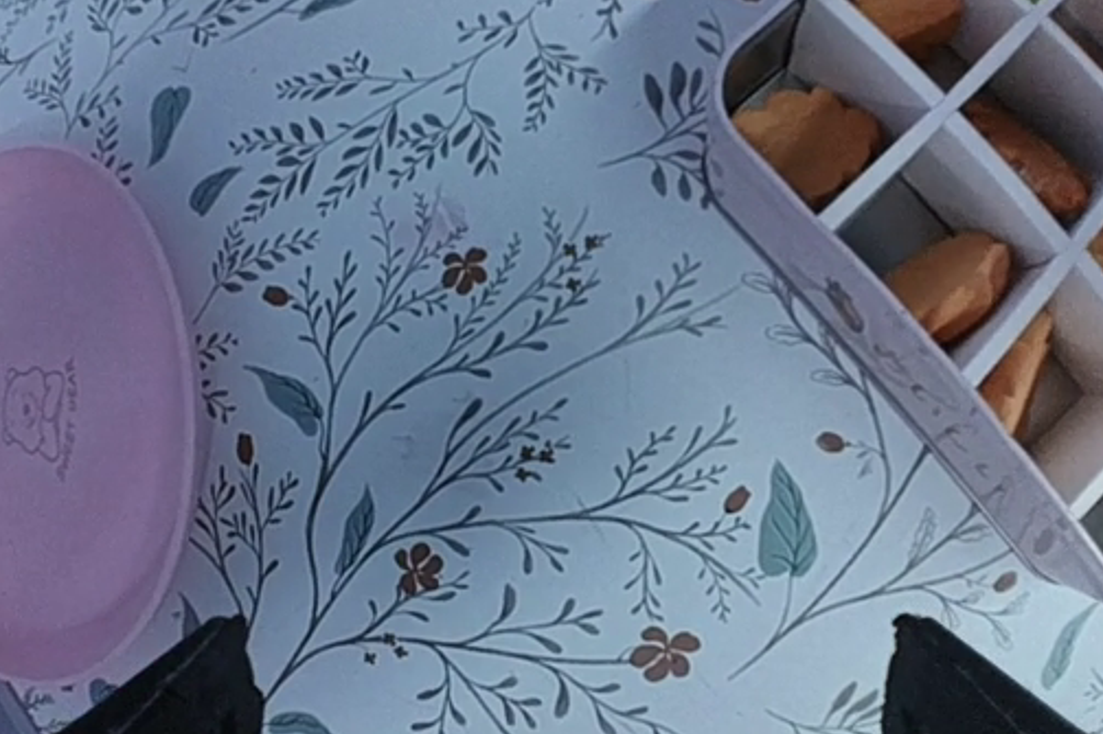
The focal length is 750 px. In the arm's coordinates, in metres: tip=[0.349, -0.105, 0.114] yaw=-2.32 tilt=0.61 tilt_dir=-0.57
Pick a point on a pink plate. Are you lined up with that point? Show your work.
Pink plate: at (36, 421)
Where the gripper would land, going straight down: (622, 537)
Offset right in the picture ≈ -0.217 m
Offset up in the picture ≈ 0.026 m
Picture right, in the arm's axes = (cos(yaw), sin(yaw)) = (cos(-2.32), sin(-2.32)) = (-0.681, -0.732)
Picture up, in the arm's axes = (-sin(yaw), cos(yaw)) = (0.732, -0.681)
Move = offset right × picture right + offset up × picture up = -0.217 × (-0.681, -0.732) + 0.026 × (0.732, -0.681) = (0.167, 0.141) m
New position = tip + move = (0.349, -0.105) + (0.167, 0.141) = (0.516, 0.036) m
Distance to move = √(0.167² + 0.141²) = 0.219 m
Lined up (within 0.02 m)? 0.219 ≥ 0.02, so no
